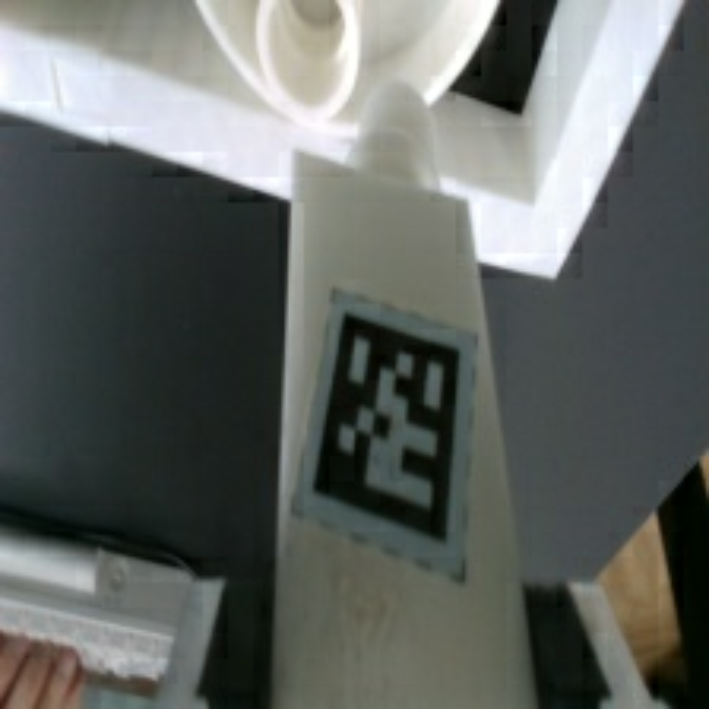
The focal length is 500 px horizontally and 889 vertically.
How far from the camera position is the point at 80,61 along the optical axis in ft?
0.532

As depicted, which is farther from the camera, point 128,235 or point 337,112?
point 128,235

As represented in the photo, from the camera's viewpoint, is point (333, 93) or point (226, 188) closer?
point (333, 93)

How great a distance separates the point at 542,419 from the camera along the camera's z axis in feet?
0.968

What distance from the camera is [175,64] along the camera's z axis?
169mm

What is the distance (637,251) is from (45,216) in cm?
27.6

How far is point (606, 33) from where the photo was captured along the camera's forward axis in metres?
0.153

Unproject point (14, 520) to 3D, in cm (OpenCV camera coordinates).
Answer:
(-25.4, 7.1, 36.9)

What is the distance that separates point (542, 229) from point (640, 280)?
8.4 cm

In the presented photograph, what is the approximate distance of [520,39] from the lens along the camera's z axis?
187mm

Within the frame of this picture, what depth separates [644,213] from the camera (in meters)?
0.222

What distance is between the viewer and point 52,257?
24.7 centimetres

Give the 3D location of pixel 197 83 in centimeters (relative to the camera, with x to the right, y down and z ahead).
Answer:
(-5.4, -5.0, 16.8)

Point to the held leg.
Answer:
(387, 413)

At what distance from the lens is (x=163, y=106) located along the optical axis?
0.169 meters

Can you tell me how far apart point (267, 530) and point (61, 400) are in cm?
14.3

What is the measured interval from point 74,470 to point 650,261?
35.2 cm

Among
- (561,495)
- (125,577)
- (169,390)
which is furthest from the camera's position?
(125,577)
